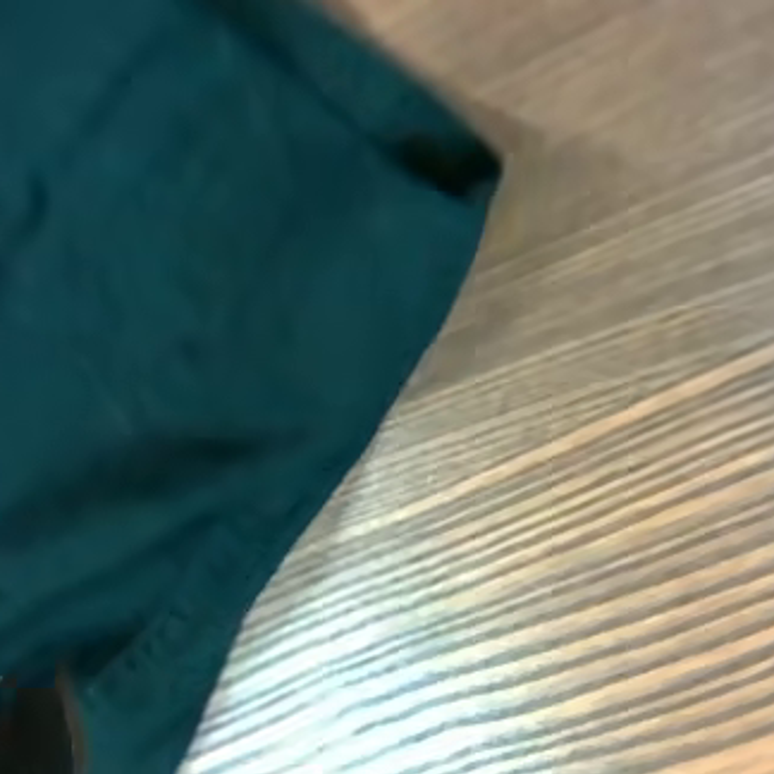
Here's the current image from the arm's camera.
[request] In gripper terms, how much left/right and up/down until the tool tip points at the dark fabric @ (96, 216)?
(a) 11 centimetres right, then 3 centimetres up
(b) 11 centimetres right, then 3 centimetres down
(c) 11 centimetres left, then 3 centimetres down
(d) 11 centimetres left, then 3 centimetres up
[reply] d
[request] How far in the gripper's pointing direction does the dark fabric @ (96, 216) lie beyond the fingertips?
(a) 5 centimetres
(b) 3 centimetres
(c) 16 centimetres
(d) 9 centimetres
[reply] c
